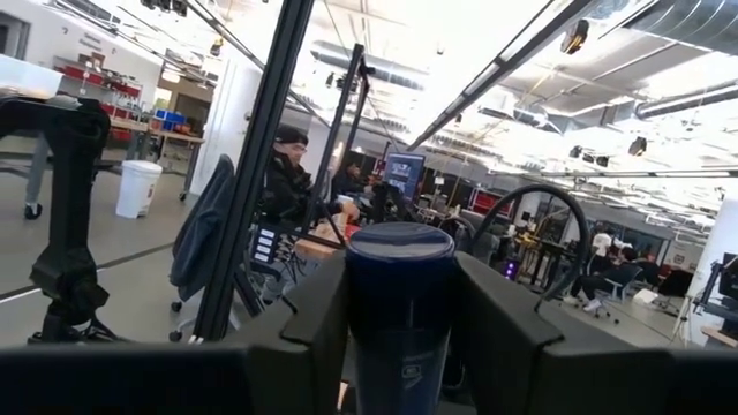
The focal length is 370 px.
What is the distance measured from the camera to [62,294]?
597 millimetres

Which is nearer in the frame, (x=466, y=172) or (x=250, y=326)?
(x=250, y=326)

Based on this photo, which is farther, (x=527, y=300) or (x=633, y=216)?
(x=633, y=216)

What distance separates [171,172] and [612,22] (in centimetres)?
542.3

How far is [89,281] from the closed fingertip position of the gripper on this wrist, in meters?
0.708

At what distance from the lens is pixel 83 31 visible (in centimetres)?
451.6

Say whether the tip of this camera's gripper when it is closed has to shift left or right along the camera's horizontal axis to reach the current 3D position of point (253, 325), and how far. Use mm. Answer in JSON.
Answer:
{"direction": "left", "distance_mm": 30}

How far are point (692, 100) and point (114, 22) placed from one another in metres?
6.584

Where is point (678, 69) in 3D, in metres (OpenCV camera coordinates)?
(2.942, -1.280, 3.504)

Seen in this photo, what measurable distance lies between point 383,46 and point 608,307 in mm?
4851

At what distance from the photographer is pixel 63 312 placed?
60.5 cm

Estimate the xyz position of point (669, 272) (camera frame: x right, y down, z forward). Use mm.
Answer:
(3965, 882, 4864)

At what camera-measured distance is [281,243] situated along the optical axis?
6.431 feet

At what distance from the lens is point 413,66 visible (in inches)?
199.18

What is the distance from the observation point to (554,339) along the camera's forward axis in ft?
0.201

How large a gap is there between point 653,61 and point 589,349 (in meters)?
4.599

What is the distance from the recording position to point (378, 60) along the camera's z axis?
513.6 cm

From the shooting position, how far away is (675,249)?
495.4 cm

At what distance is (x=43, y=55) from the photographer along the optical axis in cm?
424.3

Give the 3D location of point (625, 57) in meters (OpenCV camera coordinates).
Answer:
(2.509, -1.439, 3.600)

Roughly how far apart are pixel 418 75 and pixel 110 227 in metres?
4.048

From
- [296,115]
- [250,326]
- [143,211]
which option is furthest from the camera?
[296,115]

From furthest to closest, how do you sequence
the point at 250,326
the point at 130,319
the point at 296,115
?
the point at 296,115
the point at 130,319
the point at 250,326

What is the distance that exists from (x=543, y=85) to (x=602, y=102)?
74.8 cm

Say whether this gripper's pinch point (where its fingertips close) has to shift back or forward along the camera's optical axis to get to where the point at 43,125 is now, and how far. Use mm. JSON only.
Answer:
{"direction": "forward", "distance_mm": 415}

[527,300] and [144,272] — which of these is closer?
[527,300]

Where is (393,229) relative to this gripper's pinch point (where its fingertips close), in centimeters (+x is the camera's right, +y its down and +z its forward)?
(-0.3, -1.1, -0.1)
